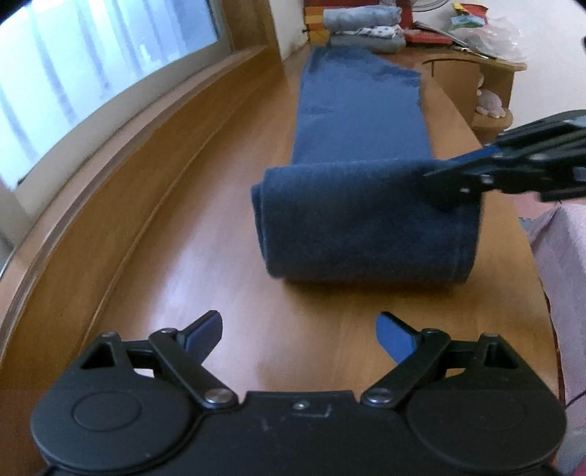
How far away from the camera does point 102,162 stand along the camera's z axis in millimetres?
246

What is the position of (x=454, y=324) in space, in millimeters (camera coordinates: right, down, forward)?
(114, 61, 179)

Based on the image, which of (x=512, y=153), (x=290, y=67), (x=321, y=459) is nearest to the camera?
(x=321, y=459)

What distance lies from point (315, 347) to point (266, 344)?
3.8cm

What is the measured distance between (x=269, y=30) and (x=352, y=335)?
822 mm

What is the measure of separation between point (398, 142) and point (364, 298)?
22.6 cm

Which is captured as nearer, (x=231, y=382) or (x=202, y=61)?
(x=231, y=382)

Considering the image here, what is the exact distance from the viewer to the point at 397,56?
2.336 feet

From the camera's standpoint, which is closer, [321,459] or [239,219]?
[321,459]

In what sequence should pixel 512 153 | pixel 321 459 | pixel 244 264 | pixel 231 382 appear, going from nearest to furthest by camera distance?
1. pixel 321 459
2. pixel 512 153
3. pixel 231 382
4. pixel 244 264

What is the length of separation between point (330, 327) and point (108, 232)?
246 mm

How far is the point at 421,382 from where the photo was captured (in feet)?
0.22

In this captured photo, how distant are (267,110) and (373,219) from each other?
412mm

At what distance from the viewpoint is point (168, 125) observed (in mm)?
321

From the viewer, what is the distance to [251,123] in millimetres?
449

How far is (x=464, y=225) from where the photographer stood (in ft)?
0.52

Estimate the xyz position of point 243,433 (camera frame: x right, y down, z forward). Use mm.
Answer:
(-13, 41, 48)

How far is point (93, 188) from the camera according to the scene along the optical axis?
222 mm

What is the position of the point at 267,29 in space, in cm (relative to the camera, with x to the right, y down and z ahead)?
(-10.5, -62.2, 60.4)

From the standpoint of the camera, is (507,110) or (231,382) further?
(507,110)

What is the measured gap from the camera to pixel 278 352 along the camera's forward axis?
0.19 m

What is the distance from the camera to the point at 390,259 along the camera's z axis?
18.1 cm

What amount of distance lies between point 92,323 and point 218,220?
0.606 feet
